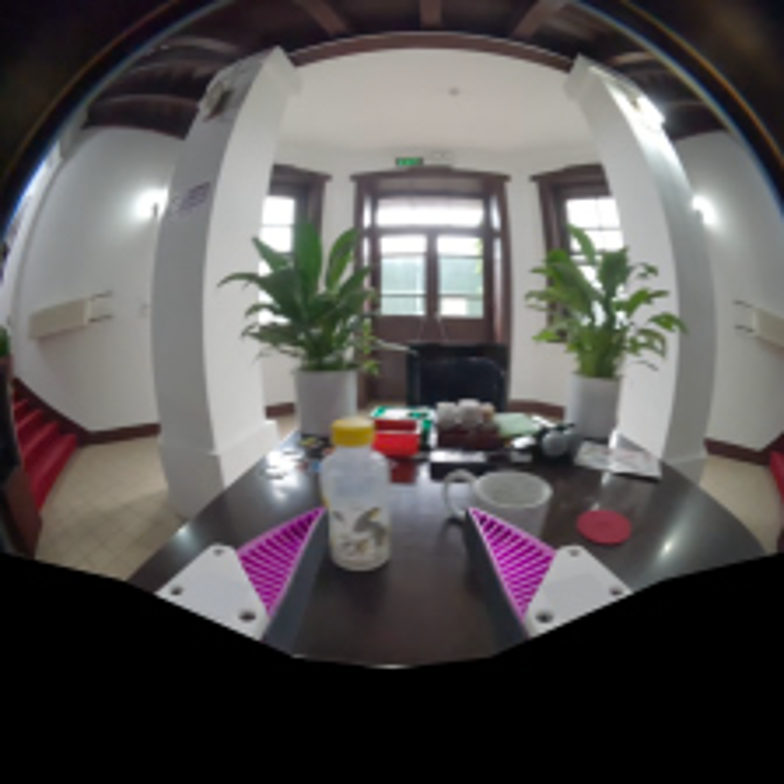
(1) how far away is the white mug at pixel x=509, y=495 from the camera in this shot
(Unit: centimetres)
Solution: It's 35.9 centimetres away.
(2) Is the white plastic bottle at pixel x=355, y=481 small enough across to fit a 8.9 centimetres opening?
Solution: Yes
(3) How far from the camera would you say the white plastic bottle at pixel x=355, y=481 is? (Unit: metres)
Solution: Around 0.268 metres.
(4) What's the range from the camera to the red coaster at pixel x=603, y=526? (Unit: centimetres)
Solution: Estimated at 31.8 centimetres.
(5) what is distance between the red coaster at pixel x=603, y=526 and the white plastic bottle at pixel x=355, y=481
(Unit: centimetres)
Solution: My estimate is 35.0 centimetres.
